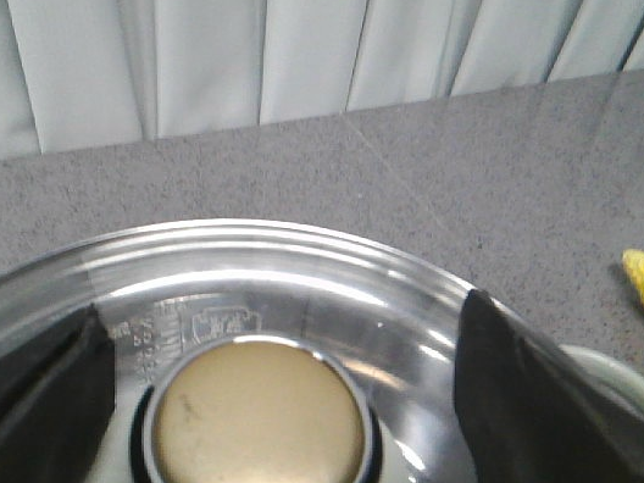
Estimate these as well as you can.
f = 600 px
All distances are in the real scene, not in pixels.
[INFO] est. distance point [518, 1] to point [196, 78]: 329 mm
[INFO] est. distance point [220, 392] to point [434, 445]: 128 mm
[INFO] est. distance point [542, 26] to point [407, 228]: 317 mm
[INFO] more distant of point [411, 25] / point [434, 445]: point [411, 25]
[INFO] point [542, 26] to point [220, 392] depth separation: 519 mm
